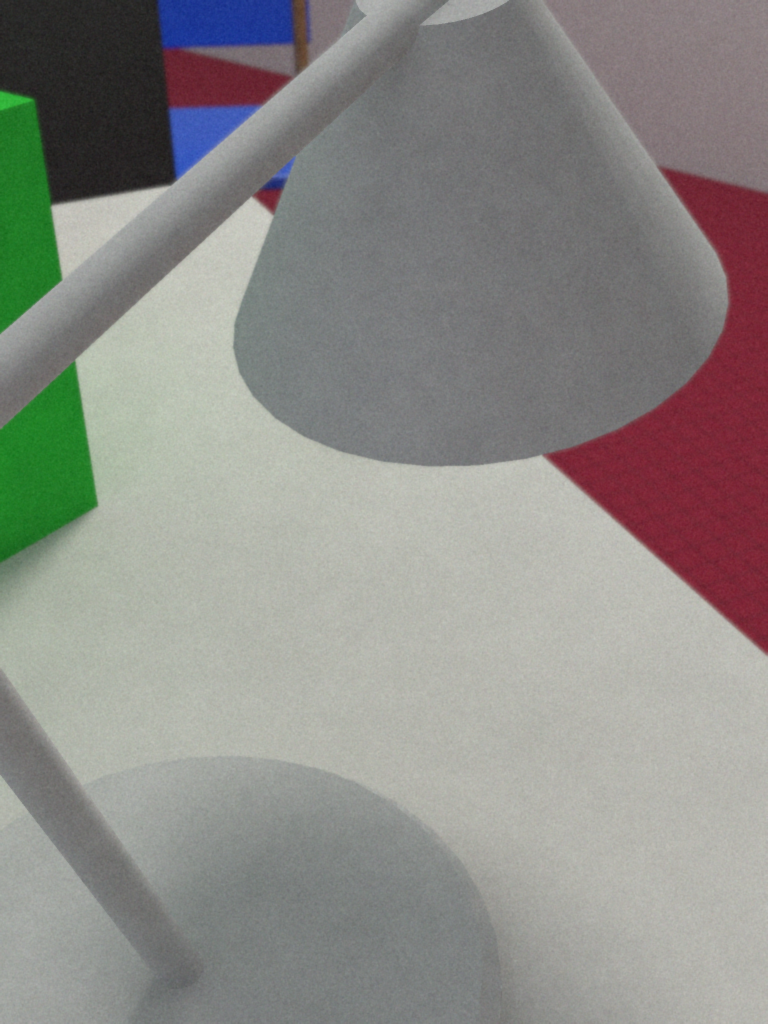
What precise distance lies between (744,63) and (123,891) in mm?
3511

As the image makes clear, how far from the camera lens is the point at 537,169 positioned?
31.8 centimetres

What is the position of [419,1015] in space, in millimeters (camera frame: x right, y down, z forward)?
(9, 125, 338)

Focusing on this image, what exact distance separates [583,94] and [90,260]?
5.44 inches

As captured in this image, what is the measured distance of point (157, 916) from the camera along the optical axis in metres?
0.323

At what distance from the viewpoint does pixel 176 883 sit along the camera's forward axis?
0.375 meters

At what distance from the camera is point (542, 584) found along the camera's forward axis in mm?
520

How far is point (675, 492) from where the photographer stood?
2.341 m

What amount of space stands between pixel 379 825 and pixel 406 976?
5.3cm

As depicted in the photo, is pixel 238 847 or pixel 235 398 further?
pixel 235 398

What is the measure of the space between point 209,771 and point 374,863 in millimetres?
63

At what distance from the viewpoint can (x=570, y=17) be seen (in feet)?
12.281

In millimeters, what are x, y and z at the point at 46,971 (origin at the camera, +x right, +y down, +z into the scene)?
(-87, 119, 351)

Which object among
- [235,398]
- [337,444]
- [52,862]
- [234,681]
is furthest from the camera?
[235,398]

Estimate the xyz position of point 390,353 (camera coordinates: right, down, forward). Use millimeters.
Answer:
(2, -39, 331)

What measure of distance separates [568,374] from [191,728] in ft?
0.645

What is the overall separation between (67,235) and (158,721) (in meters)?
0.458

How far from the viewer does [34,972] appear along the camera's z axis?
1.152 feet

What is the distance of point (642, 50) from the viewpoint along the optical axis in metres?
3.635

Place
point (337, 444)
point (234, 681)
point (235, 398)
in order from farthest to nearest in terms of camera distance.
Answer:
point (235, 398)
point (234, 681)
point (337, 444)

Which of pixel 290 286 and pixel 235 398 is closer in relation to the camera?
pixel 290 286

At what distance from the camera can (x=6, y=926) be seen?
364mm

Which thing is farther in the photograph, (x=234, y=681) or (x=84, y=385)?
(x=84, y=385)
